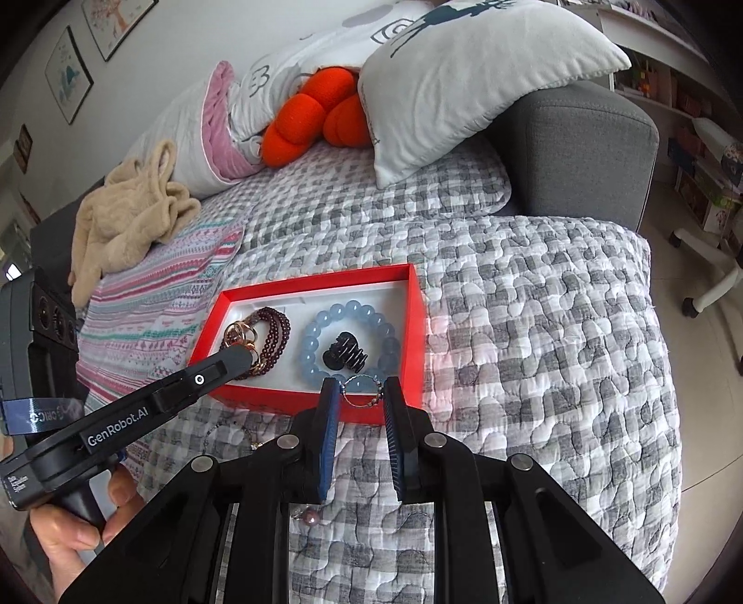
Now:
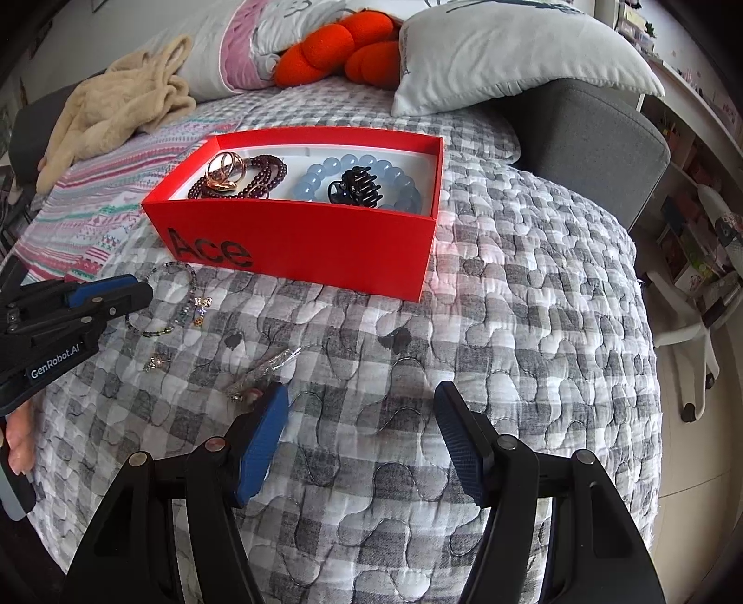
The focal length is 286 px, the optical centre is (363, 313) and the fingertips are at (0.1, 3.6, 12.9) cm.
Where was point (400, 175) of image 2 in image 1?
[381, 322]
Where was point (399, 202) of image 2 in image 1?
[381, 360]
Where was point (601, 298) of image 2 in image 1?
[601, 360]
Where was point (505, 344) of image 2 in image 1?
[496, 446]
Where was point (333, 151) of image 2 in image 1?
[322, 299]
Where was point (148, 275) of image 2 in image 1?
[208, 421]
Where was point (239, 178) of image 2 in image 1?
[254, 338]
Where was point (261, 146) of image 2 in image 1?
[263, 297]
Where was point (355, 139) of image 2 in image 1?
[338, 281]
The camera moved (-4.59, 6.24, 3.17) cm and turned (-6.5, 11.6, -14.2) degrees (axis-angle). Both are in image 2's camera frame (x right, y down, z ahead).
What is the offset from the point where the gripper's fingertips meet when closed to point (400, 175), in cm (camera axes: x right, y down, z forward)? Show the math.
Same point in image 1: (381, 322)
Lens distortion: too large to triangulate
Estimated depth ≈ 15.1 cm
Right of the camera ≈ 2.2 cm
Down from the camera ≈ -8.0 cm
From the fingertips = (right, down, depth) - fingertips = (2.2, -8.0, 15.1) - (0.1, 3.6, 12.9) = (2.1, -11.6, 2.2) cm
Between the fingers? no
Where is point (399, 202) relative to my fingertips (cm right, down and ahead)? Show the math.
Same point in image 1: (381, 360)
Lens distortion: small
Corrected for the turn = (381, 360) rotated by (6.5, -11.6, 14.2) degrees = (315, 323)
Disparity in y = 323 - 202 = 121 px
Pixels from centre = 323 - 313 = 10 px
Depth = (focal length · move down - pixels from centre · move ahead) / disparity = (286 · 6.24 - 10 · 3.17) / 121 = (1784.64 - 31.7) / 121 = 1752.94 / 121 = 14.5 cm
Right of the camera ≈ 1.9 cm
Down from the camera ≈ -6.0 cm
From the fingertips = (right, down, depth) - fingertips = (1.9, -6.0, 14.5) - (0.1, 3.6, 12.9) = (1.8, -9.6, 1.6) cm
Between the fingers? no
